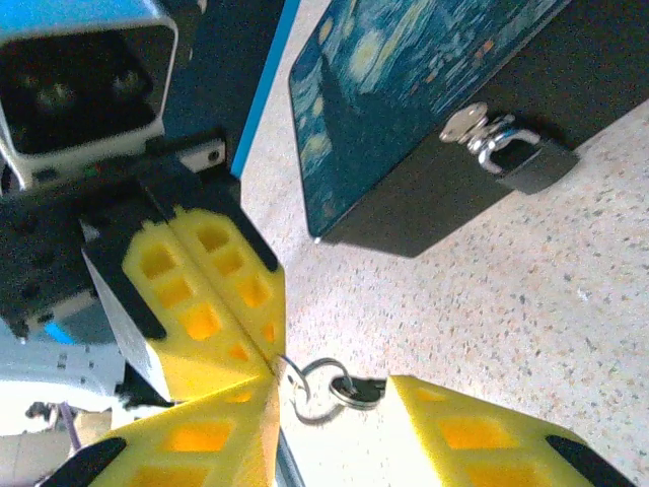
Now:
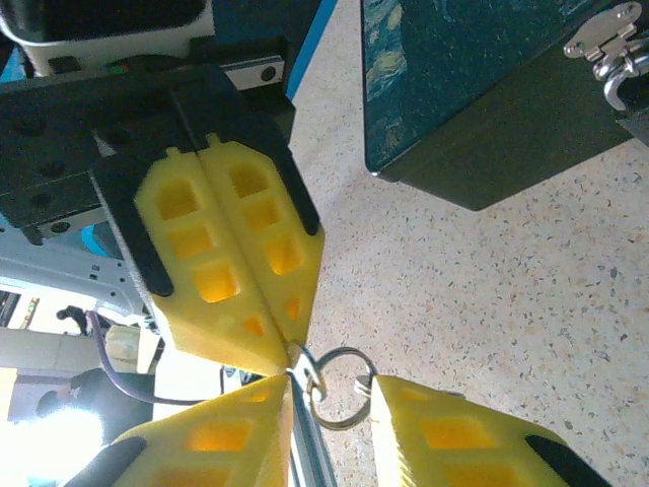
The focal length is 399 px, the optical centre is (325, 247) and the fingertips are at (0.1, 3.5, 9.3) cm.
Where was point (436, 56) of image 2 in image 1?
[352, 140]
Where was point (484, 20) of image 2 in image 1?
[383, 113]
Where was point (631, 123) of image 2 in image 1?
[508, 180]
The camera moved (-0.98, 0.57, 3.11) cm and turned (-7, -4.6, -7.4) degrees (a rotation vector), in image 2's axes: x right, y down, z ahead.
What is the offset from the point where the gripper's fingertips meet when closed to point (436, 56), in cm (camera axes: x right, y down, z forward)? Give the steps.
In image 1: (352, 140)
Lens distortion: small
With the camera's turn undone = (352, 140) rotated by (7, 4.6, 7.4) degrees = (404, 91)
Shift in y = 91 − 56 = 35 px
Pixels from centre = 91 − 247 = -156 px
Depth = (focal length × move down − pixels from centre × move ahead) / shift = (399 × 0.57 − (-156) × 3.11) / 35 = (227.43 − (-485.16)) / 35 = 712.59 / 35 = 20.4 cm
Right of the camera = (x − centre x) × depth / focal length = (436 − 325) × 20.4 / 399 = 5.7 cm
Down from the camera = (y − centre y) × depth / focal length = (56 − 247) × 20.4 / 399 = -9.8 cm
From the fingertips = (right, down, depth) − fingertips = (5.7, -9.8, 20.4) − (0.1, 3.5, 9.3) = (5.6, -13.3, 11.1) cm
Is that point where the fingertips would close? no
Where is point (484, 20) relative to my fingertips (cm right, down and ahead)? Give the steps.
In image 1: (383, 113)
Lens distortion: small
With the camera's turn undone = (383, 113) rotated by (7, 4.6, 7.4) degrees = (441, 65)
Shift in y = 65 − 20 = 45 px
Pixels from centre = 65 − 247 = -182 px
Depth = (focal length × move down − pixels from centre × move ahead) / shift = (399 × 0.57 − (-182) × 3.11) / 45 = (227.43 − (-566.02)) / 45 = 793.45 / 45 = 17.6 cm
Right of the camera ≈ 7.1 cm
Down from the camera ≈ -10.2 cm
From the fingertips = (right, down, depth) − fingertips = (7.1, -10.2, 17.6) − (0.1, 3.5, 9.3) = (7.0, -13.7, 8.3) cm
Is that point where the fingertips would close? no
